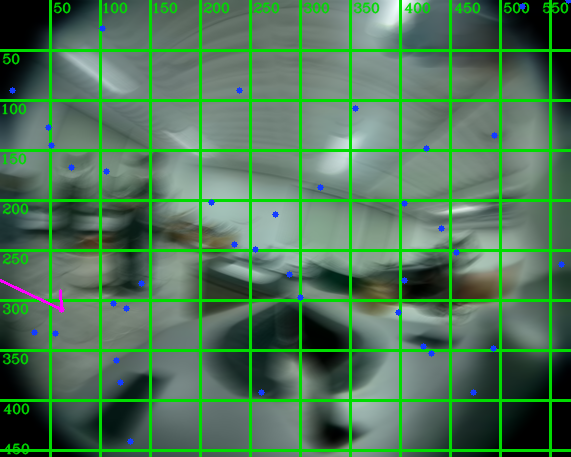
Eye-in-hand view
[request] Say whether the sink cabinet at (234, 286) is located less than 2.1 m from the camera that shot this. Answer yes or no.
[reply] Yes.
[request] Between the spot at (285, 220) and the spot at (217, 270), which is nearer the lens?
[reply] The spot at (217, 270).
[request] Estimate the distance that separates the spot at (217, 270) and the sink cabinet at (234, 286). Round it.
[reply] Roughly 0.2 m.
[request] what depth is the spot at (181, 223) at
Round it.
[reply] Roughly 3.6 m.
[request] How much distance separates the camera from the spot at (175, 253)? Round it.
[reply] Roughly 2.5 m.
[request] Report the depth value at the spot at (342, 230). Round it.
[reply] Roughly 3.7 m.
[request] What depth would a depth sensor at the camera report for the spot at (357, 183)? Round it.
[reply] Roughly 3.4 m.
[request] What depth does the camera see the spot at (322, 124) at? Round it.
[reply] Roughly 1.7 m.
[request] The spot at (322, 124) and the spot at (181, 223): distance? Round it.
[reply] Roughly 4.6 m.
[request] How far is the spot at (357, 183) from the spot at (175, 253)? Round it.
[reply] Roughly 4.9 m.
